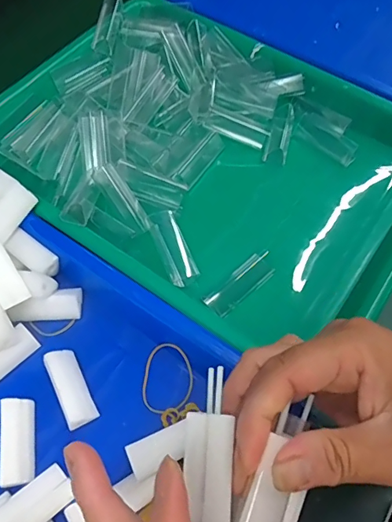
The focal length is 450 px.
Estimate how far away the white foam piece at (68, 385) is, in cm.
27.3
